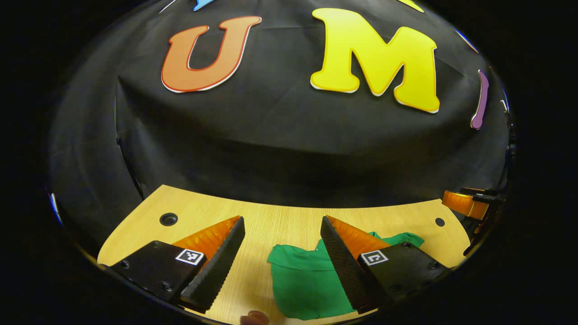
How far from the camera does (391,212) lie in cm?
35.2

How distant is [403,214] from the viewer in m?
0.339

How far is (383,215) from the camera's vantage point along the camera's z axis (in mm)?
337

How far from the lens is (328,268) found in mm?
201

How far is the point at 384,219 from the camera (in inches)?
12.68
